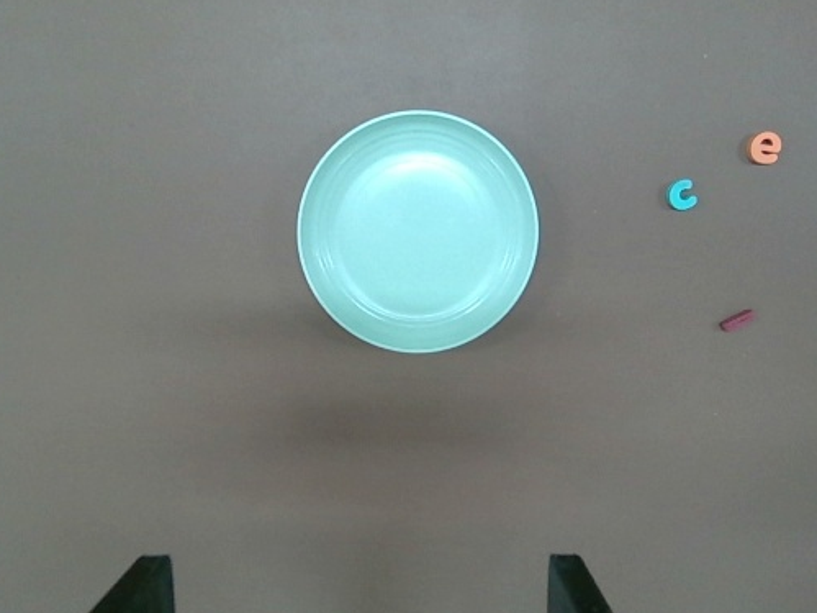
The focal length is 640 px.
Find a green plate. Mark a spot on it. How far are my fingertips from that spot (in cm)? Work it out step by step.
Where the fingertips would meet: pixel (363, 568), depth ≈ 16.4 cm
Green plate: pixel (418, 231), depth ≈ 53.8 cm
Forward = object depth − fingertip depth = 53.8 − 16.4 = 37.4 cm
Right of the fingertips ≈ 2.3 cm
Down from the fingertips ≈ -14.4 cm
Distance = √(forward² + right² + down²) = √(37.4² + 2.3² + (-14.4)²) = 40.1 cm
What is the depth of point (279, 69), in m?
0.51
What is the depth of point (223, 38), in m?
0.51
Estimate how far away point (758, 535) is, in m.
0.61
